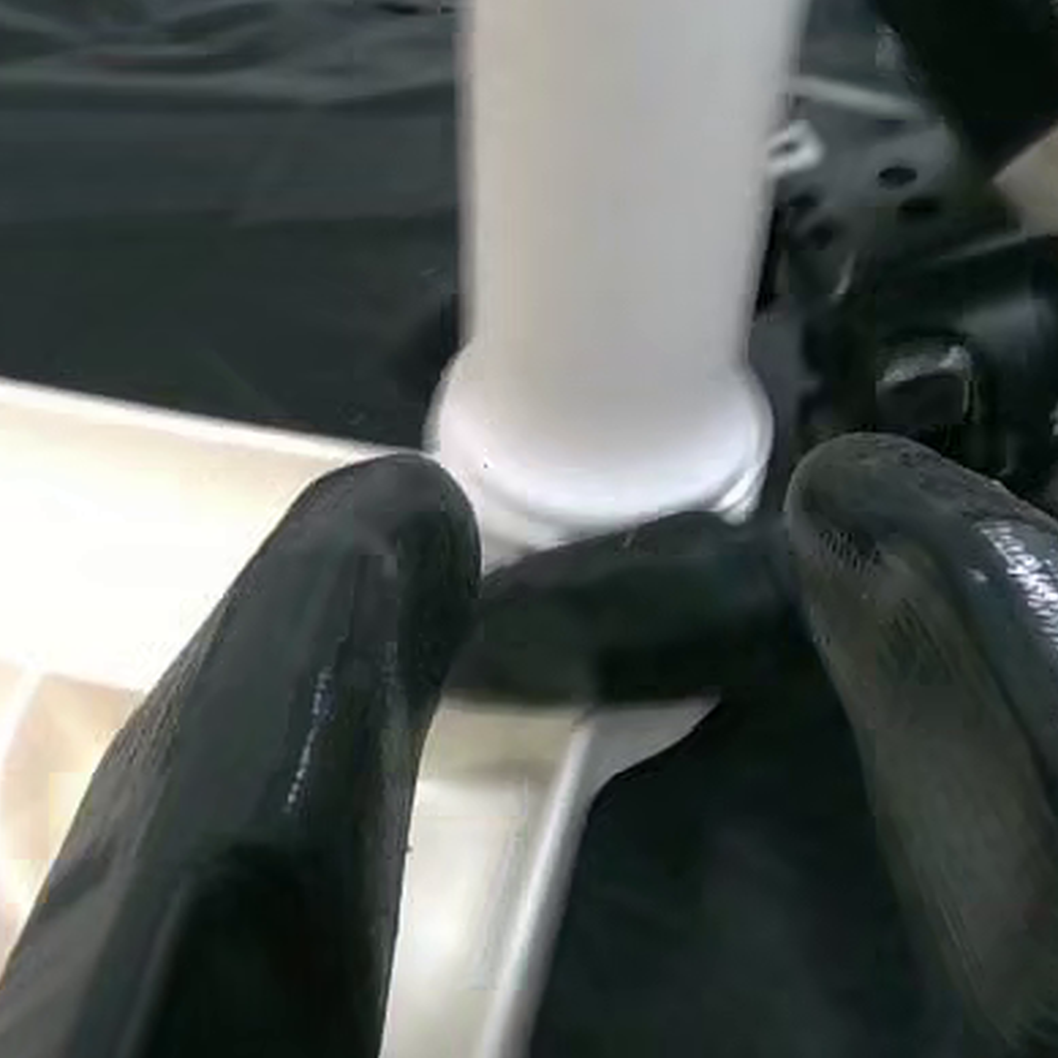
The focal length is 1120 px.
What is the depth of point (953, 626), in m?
0.067
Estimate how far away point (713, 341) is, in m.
0.165
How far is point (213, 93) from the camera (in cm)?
43.7
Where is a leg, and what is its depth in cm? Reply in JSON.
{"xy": [624, 129], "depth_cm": 14.1}
